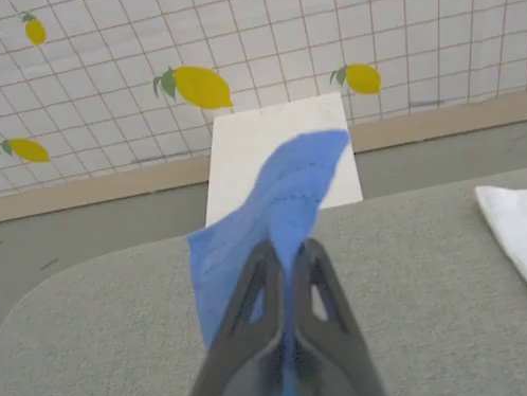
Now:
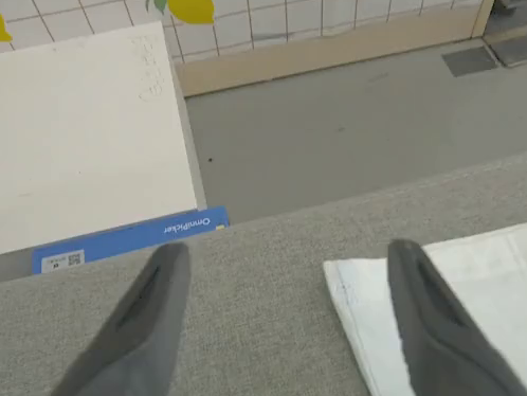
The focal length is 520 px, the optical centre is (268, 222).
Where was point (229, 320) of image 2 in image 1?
[414, 222]
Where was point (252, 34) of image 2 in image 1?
[410, 101]
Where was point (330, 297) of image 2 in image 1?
[480, 210]
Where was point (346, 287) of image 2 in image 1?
[490, 199]
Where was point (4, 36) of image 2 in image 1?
[228, 103]
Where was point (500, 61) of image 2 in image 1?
out of view
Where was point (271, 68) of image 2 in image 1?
[425, 130]
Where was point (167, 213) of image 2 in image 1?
hidden
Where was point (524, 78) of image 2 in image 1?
out of view
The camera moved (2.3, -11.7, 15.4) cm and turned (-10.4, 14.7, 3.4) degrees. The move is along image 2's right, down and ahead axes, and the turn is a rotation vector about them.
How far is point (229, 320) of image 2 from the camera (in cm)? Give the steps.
Same point in image 1: (414, 222)
Lens distortion: small
Without the rotation = (414, 222) rotated by (10.4, -14.7, -3.4) degrees = (275, 123)
Shift in y = 123 − 320 = -197 px
Pixels from centre = 123 − 222 = -99 px
Depth = (focal length × move down − pixels from centre × move ahead) / shift = (520 × (-11.7) − (-99) × 15.4) / (-197) = (-6084 − (-1524.6)) / (-197) = -4559.4 / (-197) = 23.1 cm
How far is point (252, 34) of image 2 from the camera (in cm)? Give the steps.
Same point in image 1: (410, 101)
Lens distortion: small
Without the rotation = (410, 101) rotated by (10.4, -14.7, -3.4) degrees = (267, -3)
Shift in y = -3 − 34 = -37 px
Pixels from centre = -3 − 222 = -225 px
Depth = (focal length × move down − pixels from centre × move ahead) / shift = (520 × (-11.7) − (-225) × 15.4) / (-37) = (-6084 − (-3465)) / (-37) = -2619 / (-37) = 70.8 cm
